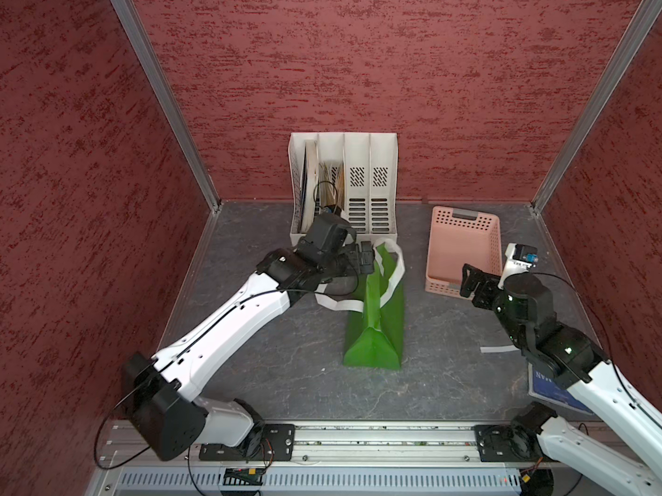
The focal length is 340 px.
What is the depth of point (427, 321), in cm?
94.7
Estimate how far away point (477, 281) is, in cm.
66.5
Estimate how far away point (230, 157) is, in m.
1.123
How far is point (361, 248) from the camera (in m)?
0.694
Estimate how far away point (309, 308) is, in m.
0.968
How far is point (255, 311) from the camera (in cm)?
47.3
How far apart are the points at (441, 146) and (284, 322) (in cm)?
71.9
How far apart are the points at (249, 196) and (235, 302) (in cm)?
85.1
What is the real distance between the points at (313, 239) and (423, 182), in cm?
73.4
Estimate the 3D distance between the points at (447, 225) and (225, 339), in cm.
86.6
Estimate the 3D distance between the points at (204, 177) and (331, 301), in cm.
69.1
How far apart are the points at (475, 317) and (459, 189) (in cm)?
48.8
